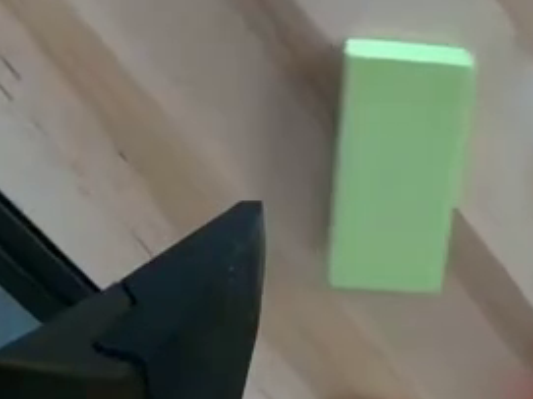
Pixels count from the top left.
To centre the yellow-green block at (396, 162) in a zoomed-in view, which direction should the view window pan, right or left?
A) left B) right
B
To spot the yellow-green block at (396, 162) near the end of an edge-to-edge sweep of the photo, should the sweep begin at the right or left edge?
A) left B) right
A
